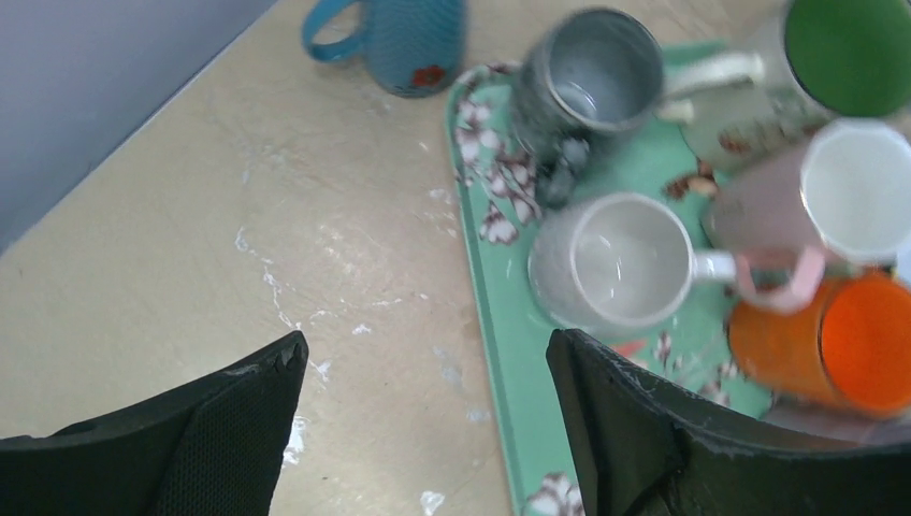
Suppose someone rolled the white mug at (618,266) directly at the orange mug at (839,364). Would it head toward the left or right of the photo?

right

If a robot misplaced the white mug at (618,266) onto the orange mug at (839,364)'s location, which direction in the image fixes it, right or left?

left

